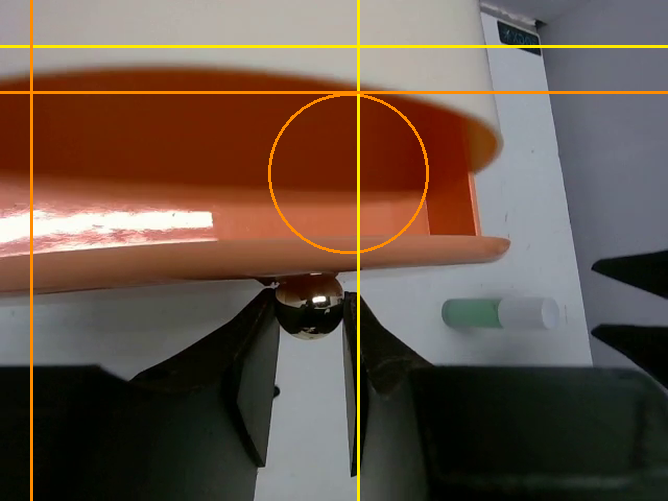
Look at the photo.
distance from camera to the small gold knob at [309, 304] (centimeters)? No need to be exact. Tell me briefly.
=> The camera sees the small gold knob at [309, 304] at a depth of 13 centimeters.
